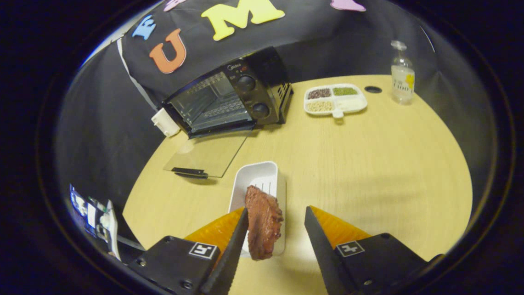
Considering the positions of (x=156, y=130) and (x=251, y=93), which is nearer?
(x=251, y=93)

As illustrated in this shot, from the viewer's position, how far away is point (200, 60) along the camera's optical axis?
597 millimetres

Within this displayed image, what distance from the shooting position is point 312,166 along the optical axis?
23.4 cm

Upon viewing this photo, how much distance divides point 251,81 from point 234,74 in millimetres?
41

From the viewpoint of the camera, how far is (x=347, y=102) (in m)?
0.309

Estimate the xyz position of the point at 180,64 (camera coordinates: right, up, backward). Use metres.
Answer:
(-0.484, 0.544, -0.614)

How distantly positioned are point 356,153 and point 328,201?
0.109 meters

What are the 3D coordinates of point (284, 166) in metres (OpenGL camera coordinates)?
(0.040, -0.040, -0.259)

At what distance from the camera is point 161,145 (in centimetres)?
75.0

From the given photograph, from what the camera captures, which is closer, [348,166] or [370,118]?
[348,166]

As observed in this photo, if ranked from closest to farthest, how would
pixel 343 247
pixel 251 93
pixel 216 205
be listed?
pixel 343 247
pixel 216 205
pixel 251 93

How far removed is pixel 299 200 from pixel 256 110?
0.736 feet

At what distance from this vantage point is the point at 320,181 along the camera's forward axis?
20.6 cm

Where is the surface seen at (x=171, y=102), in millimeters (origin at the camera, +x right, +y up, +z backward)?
(-295, 164, -386)

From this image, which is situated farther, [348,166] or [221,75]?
[221,75]

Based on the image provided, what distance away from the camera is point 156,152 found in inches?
27.12

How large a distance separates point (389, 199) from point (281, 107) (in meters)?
0.315

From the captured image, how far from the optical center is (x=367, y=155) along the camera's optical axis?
0.657ft

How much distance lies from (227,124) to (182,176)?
20.1cm

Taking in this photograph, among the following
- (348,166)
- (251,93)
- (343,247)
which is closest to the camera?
(343,247)

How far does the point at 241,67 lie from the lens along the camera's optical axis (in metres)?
0.246

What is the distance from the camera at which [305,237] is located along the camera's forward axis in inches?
5.83

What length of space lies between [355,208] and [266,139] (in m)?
0.254
